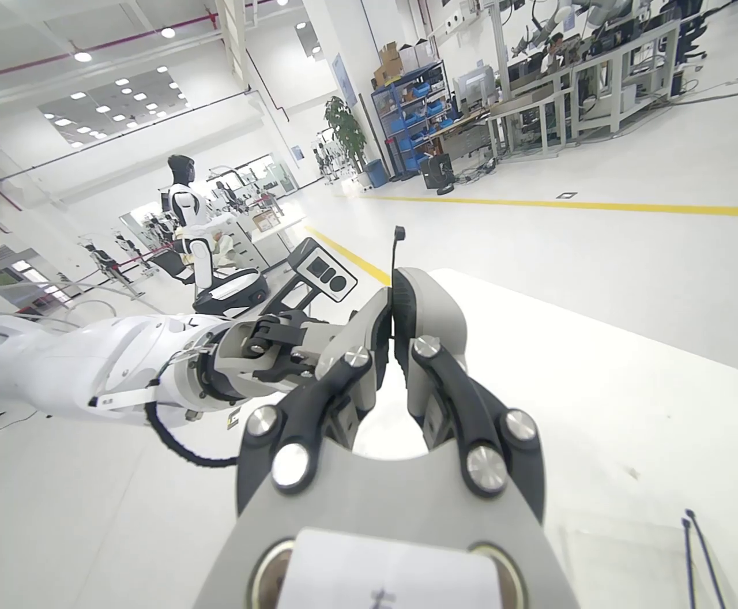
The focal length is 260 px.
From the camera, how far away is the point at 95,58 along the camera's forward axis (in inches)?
162.80

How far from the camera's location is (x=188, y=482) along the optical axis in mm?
1293

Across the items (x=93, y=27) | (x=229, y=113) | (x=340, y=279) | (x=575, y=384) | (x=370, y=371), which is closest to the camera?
(x=370, y=371)

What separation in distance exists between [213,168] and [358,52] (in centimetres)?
364.6

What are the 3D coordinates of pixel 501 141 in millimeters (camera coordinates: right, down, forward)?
(1637, -2130, 3806)

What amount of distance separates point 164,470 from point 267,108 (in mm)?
6588

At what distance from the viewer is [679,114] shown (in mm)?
2666

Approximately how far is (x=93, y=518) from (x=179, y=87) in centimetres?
667.4

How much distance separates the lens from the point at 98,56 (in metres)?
4.149

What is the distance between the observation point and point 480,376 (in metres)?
0.408

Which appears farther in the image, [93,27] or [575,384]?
[93,27]

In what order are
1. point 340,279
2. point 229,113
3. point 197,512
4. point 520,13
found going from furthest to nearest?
point 229,113 > point 520,13 > point 197,512 > point 340,279

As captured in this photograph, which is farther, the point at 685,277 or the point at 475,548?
the point at 685,277

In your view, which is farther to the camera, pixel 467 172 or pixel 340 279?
pixel 467 172

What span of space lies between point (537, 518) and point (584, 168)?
3.264 metres

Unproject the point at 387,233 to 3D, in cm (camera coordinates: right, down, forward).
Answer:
(-4.2, -61.0, 305.2)

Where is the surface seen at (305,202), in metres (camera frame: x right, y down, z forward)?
(-1.914, -1.853, 5.736)

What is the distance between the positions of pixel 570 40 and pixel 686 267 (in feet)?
10.455

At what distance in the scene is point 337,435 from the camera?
7.6 centimetres

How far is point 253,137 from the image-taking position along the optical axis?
18.510ft

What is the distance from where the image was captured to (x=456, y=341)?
9.4cm

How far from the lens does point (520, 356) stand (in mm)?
410

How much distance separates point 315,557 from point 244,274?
3.171 meters
